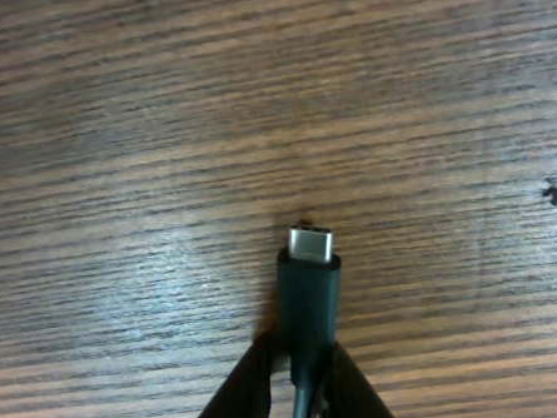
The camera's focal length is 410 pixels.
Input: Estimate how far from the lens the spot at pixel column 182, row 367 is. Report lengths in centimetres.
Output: Around 9.8 cm.
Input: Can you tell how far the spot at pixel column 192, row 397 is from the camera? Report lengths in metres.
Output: Depth: 0.103 m.
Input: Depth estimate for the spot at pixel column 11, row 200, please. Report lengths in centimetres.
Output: Its depth is about 8.1 cm.
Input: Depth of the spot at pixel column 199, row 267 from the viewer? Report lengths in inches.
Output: The spot at pixel column 199, row 267 sits about 3.3 in away.
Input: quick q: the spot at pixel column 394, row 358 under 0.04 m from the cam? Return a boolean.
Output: False
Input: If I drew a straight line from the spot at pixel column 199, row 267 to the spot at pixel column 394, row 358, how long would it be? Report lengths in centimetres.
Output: roughly 5.0 cm
